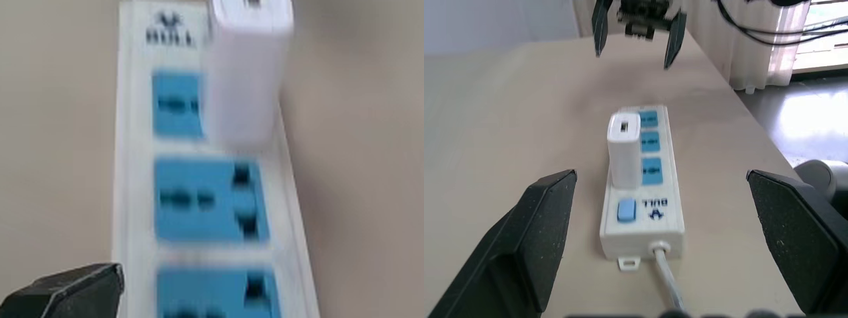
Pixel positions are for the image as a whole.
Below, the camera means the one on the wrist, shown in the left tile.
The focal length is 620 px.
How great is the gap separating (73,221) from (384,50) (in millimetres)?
189

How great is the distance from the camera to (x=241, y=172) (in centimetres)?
21.1

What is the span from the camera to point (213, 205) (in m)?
0.20

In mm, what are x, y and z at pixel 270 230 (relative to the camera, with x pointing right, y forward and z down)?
(19, 195, 23)

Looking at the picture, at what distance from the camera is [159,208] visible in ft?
0.64

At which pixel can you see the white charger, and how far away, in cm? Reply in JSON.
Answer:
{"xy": [246, 45], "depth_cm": 18.3}

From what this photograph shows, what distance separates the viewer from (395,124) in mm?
287

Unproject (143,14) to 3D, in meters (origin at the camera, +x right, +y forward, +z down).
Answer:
(-0.026, 0.252, -0.056)

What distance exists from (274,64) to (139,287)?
78mm

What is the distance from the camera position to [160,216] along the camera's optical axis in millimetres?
192

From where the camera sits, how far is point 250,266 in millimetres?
184

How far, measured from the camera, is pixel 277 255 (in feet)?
0.62

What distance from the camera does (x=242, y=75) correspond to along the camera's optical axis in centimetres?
19.1

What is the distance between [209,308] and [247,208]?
0.04m
